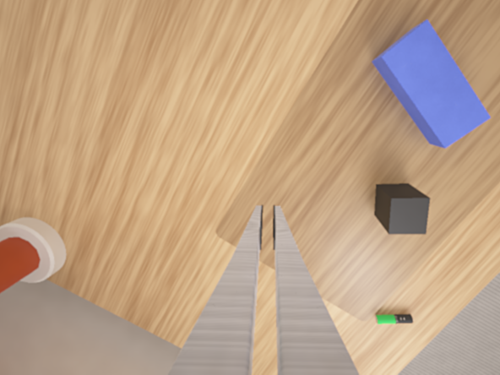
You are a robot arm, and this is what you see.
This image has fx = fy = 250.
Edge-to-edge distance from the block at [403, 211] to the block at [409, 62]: 5 cm
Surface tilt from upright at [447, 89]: 90°
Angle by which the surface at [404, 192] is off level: 90°
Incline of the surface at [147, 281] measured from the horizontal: 0°
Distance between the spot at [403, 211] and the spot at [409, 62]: 14 cm
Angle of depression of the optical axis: 69°
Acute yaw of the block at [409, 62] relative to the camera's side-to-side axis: 49°
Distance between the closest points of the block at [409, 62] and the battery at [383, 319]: 22 cm
